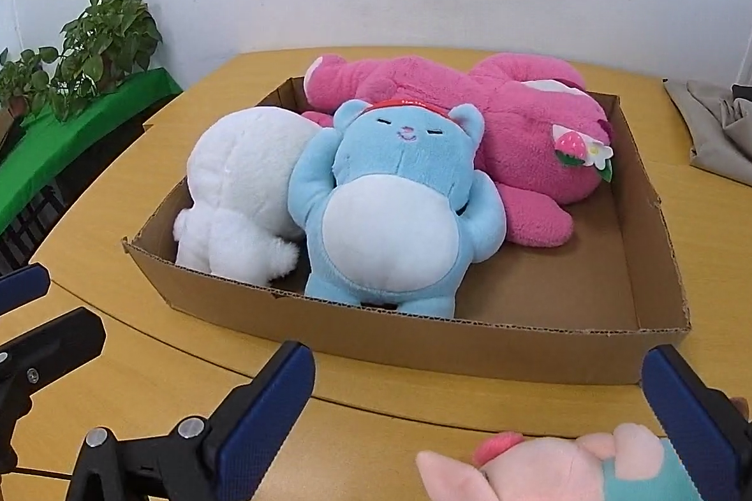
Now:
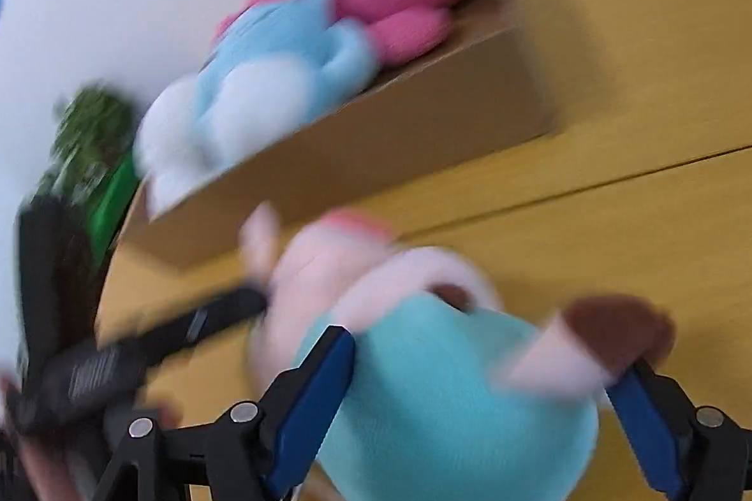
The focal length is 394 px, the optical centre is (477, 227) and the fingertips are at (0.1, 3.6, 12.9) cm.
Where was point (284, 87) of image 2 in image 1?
[443, 233]
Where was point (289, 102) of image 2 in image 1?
[444, 253]
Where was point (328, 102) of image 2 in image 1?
[464, 263]
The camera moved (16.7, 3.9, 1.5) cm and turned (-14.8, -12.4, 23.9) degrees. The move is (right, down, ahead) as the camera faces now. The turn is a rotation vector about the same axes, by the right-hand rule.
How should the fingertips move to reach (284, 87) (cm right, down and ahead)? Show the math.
In image 1: (443, 233)
Lens distortion: too large to triangulate
Depth by eye ≈ 25.9 cm
Right of the camera ≈ -14.6 cm
Down from the camera ≈ -10.6 cm
From the fingertips = (right, down, depth) - fingertips = (-14.6, -10.6, 25.9) - (0.1, 3.6, 12.9) = (-14.7, -14.2, 13.0) cm
If I closed now, would that point be between the fingertips? no
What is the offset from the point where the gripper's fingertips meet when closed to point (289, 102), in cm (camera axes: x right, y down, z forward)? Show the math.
In image 1: (444, 253)
Lens distortion: too large to triangulate
Depth by eye ≈ 26.0 cm
Right of the camera ≈ -14.0 cm
Down from the camera ≈ -9.4 cm
From the fingertips = (right, down, depth) - fingertips = (-14.0, -9.4, 26.0) - (0.1, 3.6, 12.9) = (-14.1, -13.0, 13.1) cm
If I closed now, would that point be between the fingertips? no
